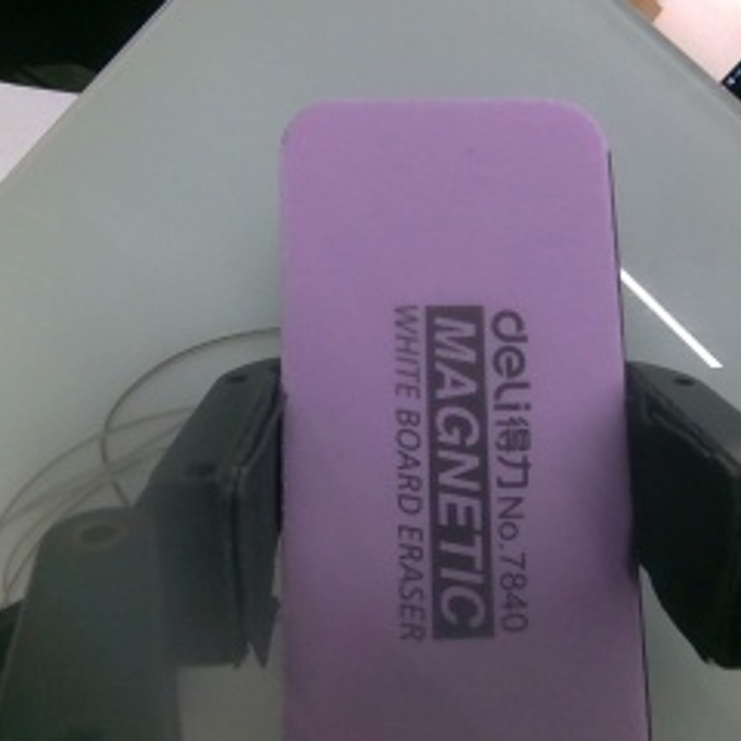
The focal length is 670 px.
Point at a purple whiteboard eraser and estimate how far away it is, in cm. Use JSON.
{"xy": [461, 615], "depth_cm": 7.9}
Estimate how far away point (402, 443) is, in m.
0.082
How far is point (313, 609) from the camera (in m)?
0.081
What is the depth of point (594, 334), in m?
0.083
